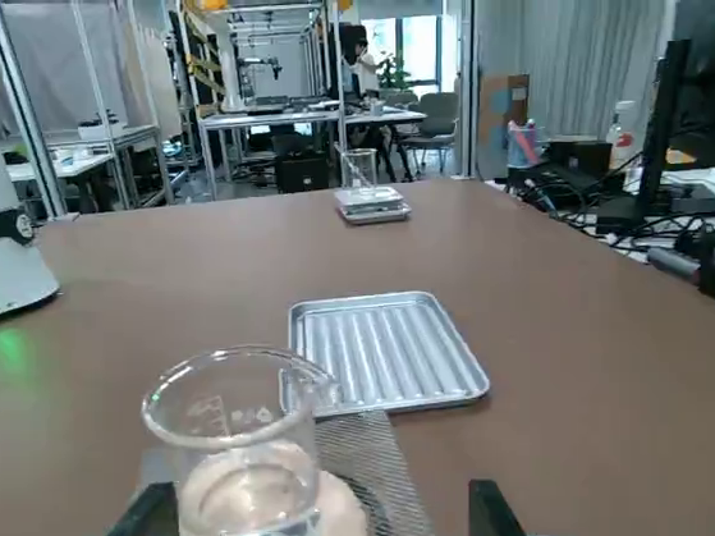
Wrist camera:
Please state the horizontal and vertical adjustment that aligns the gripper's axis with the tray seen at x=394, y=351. You'd move 52 millimetres right and 39 millimetres down.
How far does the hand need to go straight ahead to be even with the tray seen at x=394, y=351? Roughly 400 millimetres.
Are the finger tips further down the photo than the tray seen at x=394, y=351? Yes.
